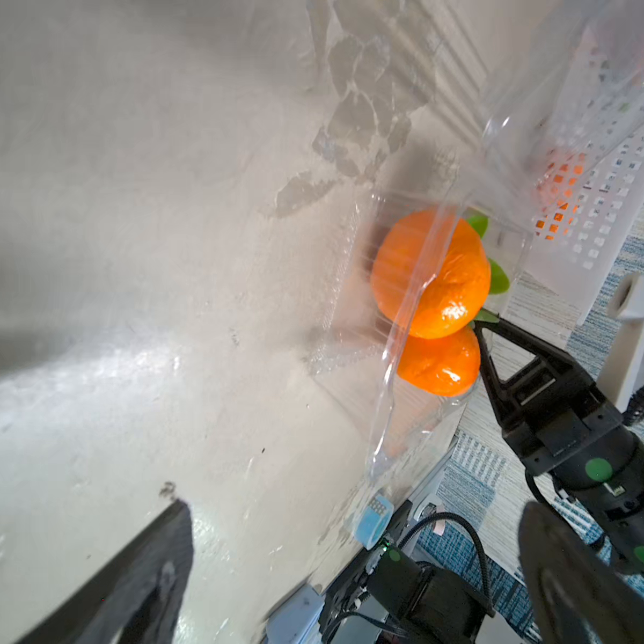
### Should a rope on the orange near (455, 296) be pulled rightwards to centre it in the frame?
no

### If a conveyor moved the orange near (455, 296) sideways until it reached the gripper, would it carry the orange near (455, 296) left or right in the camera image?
left

